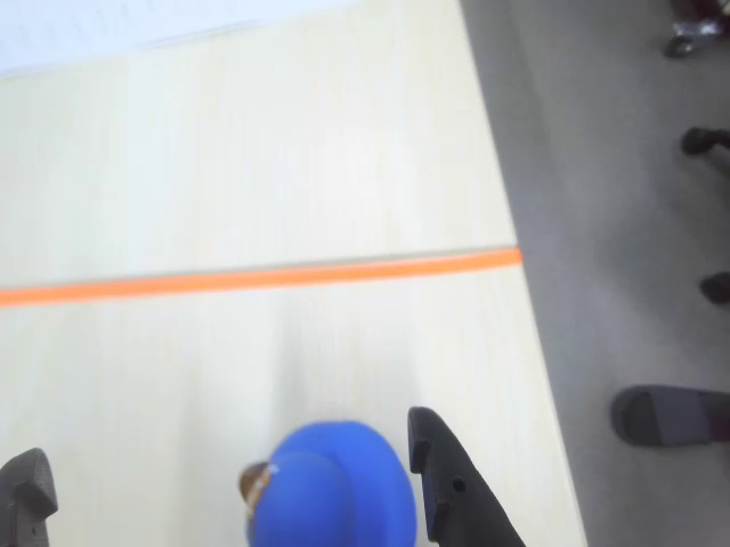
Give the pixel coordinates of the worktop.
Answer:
(229,194)

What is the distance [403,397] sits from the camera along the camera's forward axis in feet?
0.610
